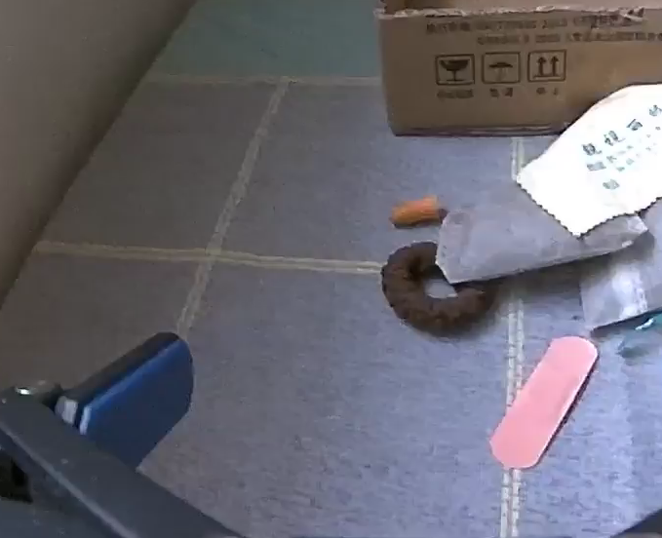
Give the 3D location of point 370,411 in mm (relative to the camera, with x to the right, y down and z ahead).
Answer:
(15, 58, 290)

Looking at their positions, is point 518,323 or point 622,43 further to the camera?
point 622,43

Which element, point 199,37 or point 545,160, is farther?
point 199,37

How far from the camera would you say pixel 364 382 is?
0.984ft

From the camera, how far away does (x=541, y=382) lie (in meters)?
0.285

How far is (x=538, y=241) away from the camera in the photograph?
29.9cm

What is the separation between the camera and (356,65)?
0.462 meters

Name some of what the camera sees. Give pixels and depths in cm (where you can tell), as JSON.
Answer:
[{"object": "cream cleaning cloth", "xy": [633, 147], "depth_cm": 32.3}, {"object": "open cardboard box", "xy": [596, 2]}, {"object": "pink strip", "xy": [546, 403], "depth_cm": 27.7}, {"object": "brown ring", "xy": [430, 291]}]

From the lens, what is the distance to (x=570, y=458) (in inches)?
10.27

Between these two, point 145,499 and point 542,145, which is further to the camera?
point 542,145

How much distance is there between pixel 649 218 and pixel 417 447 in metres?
0.145

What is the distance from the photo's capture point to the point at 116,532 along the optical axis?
0.234ft

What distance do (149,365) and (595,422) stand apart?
0.660 ft

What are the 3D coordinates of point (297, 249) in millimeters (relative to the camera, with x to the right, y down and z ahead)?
(-16, -9, 358)

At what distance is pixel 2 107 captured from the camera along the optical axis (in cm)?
36.8

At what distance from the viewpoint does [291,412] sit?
0.294 m

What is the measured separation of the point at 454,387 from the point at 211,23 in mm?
364

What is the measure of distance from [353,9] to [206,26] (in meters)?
0.114
